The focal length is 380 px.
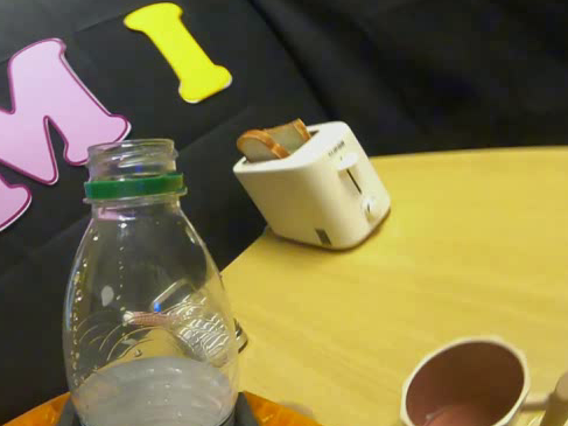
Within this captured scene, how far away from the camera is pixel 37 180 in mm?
541

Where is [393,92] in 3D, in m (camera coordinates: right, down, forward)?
(0.319, -0.369, 0.975)

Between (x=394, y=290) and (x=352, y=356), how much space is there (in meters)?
0.106

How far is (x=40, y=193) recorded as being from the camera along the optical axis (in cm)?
54.1

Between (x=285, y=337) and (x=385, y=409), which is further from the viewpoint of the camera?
(x=285, y=337)

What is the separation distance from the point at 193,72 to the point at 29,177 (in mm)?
447

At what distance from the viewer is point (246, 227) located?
2.641 feet

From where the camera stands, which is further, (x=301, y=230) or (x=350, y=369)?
(x=301, y=230)

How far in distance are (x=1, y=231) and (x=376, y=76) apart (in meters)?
0.974

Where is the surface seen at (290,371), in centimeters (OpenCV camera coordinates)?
(1.6, 18.1, 36.0)

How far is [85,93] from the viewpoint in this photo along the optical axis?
615mm

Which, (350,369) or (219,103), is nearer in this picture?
(350,369)

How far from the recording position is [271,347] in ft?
1.337

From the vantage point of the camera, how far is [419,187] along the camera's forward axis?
2.000 feet

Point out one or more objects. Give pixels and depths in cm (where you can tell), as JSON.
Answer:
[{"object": "clear uncapped plastic bottle", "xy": [151, 333]}, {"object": "pink cup", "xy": [462, 397], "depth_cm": 21.3}]

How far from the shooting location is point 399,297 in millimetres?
401

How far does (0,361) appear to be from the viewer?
45.4 centimetres

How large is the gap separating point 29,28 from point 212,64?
1.380 feet
